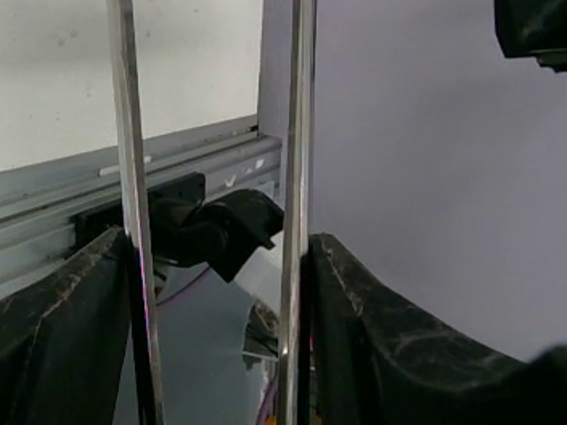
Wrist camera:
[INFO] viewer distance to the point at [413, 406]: 56 millimeters
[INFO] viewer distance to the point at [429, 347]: 80 millimeters
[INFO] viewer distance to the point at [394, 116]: 814 millimeters
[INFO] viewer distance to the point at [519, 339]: 824 millimeters
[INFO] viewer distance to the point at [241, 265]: 589 millimeters
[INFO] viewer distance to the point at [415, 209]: 838 millimeters
